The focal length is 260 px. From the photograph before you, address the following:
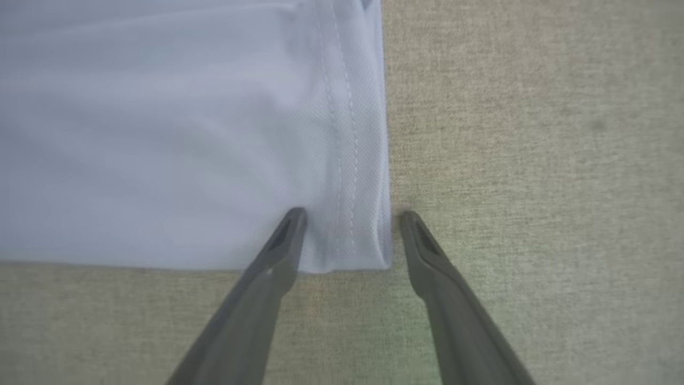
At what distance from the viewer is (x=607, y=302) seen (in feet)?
0.32

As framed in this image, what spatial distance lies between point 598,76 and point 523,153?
43mm

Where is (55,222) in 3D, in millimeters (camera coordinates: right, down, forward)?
(-116, 12, 102)

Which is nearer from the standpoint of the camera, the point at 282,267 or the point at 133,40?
the point at 282,267

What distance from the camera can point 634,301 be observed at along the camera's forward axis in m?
0.10

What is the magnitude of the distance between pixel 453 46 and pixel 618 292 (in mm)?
114

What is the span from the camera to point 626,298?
0.321 ft

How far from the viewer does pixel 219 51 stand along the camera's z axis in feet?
0.32

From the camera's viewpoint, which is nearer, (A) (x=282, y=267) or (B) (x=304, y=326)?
(A) (x=282, y=267)

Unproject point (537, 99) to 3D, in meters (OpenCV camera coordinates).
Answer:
(0.074, -0.035, 0.098)

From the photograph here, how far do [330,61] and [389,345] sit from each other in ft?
0.35

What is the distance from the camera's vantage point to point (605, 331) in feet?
0.32

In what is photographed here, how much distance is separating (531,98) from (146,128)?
0.15m

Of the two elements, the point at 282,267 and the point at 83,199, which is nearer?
the point at 282,267

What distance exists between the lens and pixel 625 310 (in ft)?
0.32

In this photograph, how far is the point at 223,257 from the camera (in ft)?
0.33

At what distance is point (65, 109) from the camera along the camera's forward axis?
0.323 ft

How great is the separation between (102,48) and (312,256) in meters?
0.12

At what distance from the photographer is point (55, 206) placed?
0.10 meters

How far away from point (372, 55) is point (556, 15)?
0.251ft

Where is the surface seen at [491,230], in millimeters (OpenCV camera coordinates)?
(56, 15, 98)
